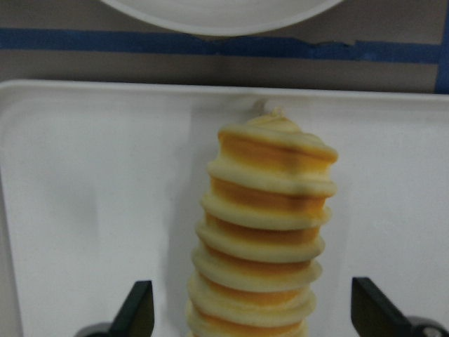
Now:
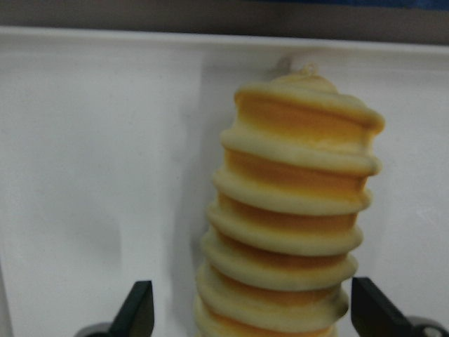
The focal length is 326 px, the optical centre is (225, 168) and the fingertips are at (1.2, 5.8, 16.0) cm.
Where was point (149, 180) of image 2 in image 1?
[146, 201]
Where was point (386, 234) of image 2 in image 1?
[347, 243]
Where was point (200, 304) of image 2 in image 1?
[191, 306]
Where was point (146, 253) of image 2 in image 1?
[144, 264]
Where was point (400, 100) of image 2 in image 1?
[353, 133]
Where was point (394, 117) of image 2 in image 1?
[350, 147]
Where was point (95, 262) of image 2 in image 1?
[99, 272]
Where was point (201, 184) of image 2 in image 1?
[191, 205]
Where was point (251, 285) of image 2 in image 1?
[234, 287]
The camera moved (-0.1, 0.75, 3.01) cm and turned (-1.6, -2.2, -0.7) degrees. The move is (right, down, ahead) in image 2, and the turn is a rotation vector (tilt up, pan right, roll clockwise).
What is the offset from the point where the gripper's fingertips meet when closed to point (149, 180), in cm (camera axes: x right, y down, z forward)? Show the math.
Same point in image 1: (146, 201)
Lens distortion: small
Without the rotation = (146, 201) rotated by (1.6, 2.2, 0.7) degrees = (159, 191)
Disparity in y = 191 - 180 = 11 px
Pixels from centre = 191 - 168 = 23 px
Depth = (focal length * move down - pixels from centre * move ahead) / disparity = (326 * 0.75 - 23 * 3.01) / 11 = (244.5 - 69.23) / 11 = 175.27 / 11 = 15.9 cm
Right of the camera = (x - centre x) * depth / focal length = (149 - 225) * 15.9 / 326 = -3.7 cm
Down from the camera = (y - centre y) * depth / focal length = (180 - 168) * 15.9 / 326 = 0.6 cm
Offset = (right, down, depth) - fingertips = (-3.7, 0.6, 15.9) - (1.2, 5.8, 16.0) = (-4.9, -5.2, -0.1) cm
Between the fingers? no
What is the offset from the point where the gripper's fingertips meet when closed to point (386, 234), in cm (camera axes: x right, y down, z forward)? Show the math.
Same point in image 1: (347, 243)
Lens distortion: small
Without the rotation = (347, 243) rotated by (1.6, 2.2, 0.7) degrees = (360, 236)
Disparity in x = 360 - 386 = -26 px
Pixels from centre = 360 - 225 = 135 px
Depth = (focal length * move right - pixels from centre * move ahead) / disparity = (326 * (-0.1) - 135 * 3.01) / (-26) = (-32.6 - 406.35) / (-26) = -438.95 / (-26) = 16.9 cm
Right of the camera = (x - centre x) * depth / focal length = (386 - 225) * 16.9 / 326 = 8.3 cm
Down from the camera = (y - centre y) * depth / focal length = (234 - 168) * 16.9 / 326 = 3.4 cm
Offset = (right, down, depth) - fingertips = (8.3, 3.4, 16.9) - (1.2, 5.8, 16.0) = (7.1, -2.4, 0.9) cm
Between the fingers? no
